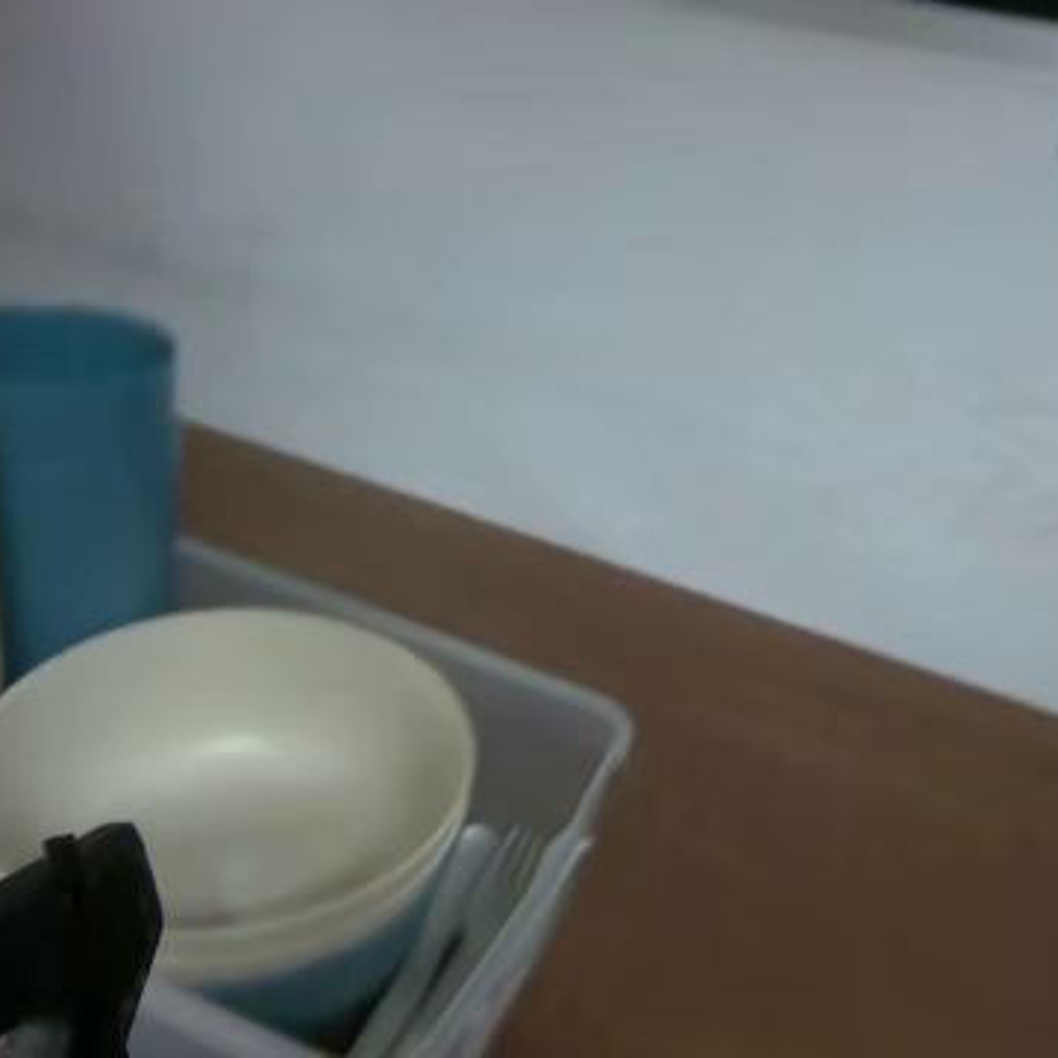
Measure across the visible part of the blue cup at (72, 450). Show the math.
True span ≈ 13.5 cm
Edge pixels: (29, 307), (125, 625)
Span in pixels = sqrt((125 - 29)^2 + (625 - 307)^2) = 332 px
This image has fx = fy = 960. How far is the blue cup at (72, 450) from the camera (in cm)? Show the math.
Depth = focal length * true span / span in pixels = 960 * 13.5 / 332 = 39.0 cm
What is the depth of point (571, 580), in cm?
68.1
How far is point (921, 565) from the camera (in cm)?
64.4
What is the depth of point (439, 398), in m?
0.726
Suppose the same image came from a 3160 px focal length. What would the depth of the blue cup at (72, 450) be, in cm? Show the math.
Depth = focal length * true span / span in pixels = 3160 * 13.5 / 332 = 128.5 cm
